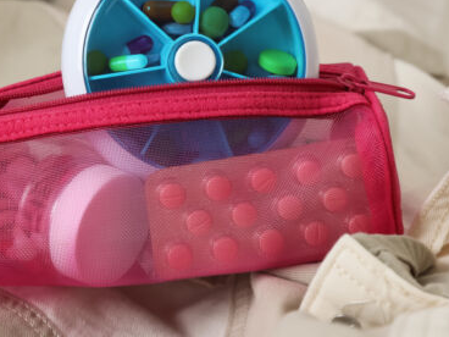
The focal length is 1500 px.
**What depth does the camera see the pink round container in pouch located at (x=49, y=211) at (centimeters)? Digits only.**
56.4

